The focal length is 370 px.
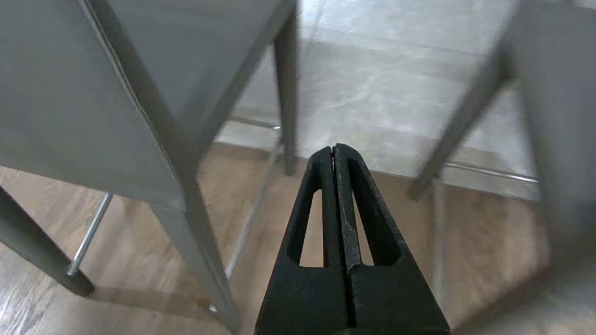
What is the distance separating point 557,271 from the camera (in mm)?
299

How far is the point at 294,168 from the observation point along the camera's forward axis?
96.4 cm

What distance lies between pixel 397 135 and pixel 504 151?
0.318 m

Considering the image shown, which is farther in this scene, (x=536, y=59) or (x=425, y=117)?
(x=425, y=117)

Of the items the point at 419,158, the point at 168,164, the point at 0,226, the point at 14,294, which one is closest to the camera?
the point at 168,164

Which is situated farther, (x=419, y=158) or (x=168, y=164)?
(x=419, y=158)

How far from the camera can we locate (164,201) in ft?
1.066

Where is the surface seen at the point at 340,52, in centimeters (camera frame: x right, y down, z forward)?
(15.2, -41.1, 129.1)

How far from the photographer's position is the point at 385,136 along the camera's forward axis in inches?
42.40

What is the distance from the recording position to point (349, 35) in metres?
1.347

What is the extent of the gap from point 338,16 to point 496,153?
782 millimetres

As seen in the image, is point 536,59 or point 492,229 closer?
point 536,59

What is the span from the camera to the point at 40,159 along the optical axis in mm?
311

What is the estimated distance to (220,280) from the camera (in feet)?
1.683

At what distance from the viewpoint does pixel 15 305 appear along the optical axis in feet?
2.604

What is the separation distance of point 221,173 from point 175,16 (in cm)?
59.2

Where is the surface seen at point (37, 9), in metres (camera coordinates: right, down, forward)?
(-0.120, -0.073, 0.169)

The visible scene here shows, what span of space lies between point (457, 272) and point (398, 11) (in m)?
1.059

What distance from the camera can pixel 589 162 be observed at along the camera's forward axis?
1.058 feet

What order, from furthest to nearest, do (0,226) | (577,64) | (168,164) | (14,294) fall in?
(14,294) → (0,226) → (577,64) → (168,164)

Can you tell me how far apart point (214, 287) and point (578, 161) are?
1.491ft

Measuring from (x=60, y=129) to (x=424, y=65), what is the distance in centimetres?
122.1

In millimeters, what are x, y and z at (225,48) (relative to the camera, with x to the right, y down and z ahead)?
(-78, -130, 399)
